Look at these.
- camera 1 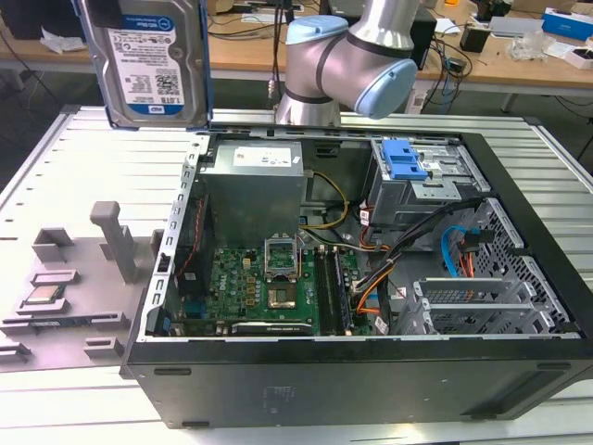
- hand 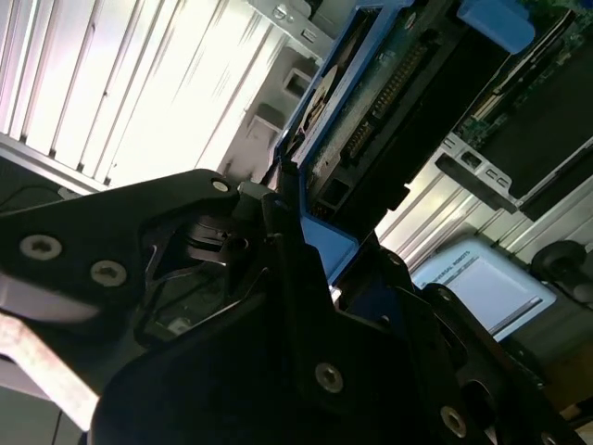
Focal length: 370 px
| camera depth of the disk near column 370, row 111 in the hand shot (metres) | 0.117 |
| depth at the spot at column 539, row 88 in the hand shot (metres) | 0.434 |
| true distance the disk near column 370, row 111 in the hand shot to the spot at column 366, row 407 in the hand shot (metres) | 0.086 |
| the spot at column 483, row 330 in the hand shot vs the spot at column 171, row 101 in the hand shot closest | spot at column 483, row 330 in the hand shot |
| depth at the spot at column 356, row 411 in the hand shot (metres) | 0.063 |
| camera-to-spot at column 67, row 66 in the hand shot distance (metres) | 0.456 |
